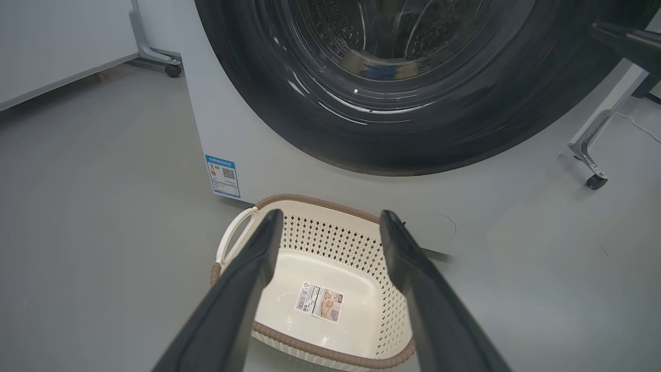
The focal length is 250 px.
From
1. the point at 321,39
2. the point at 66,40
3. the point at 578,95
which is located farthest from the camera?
the point at 66,40

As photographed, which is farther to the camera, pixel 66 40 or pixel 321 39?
pixel 66 40

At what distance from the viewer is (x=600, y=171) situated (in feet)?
2.799

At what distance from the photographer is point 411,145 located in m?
0.354

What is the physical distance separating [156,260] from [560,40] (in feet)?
2.225

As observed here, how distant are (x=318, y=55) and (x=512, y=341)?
0.595 m

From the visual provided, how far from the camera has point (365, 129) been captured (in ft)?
1.191

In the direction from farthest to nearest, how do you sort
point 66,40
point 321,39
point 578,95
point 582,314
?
point 66,40, point 582,314, point 321,39, point 578,95

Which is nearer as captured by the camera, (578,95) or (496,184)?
(578,95)

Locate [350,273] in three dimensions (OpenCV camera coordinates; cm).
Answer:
(4.3, 18.2, 49.6)

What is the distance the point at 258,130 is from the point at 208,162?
0.159m

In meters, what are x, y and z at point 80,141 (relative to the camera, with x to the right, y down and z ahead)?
(-0.719, -0.114, 0.701)

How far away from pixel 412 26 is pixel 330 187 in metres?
0.289

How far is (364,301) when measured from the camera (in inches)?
18.07

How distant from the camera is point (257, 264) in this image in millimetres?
82

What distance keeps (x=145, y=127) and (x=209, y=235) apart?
1.634 ft

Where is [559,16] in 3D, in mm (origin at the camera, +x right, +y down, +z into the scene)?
(225, -161, 232)

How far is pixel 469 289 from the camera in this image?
51.4 centimetres

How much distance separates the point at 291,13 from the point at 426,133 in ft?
0.794

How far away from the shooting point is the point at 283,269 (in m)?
0.488

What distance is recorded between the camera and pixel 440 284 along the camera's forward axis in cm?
6.9

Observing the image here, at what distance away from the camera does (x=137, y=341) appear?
0.376 metres

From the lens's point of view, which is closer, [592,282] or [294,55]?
[294,55]
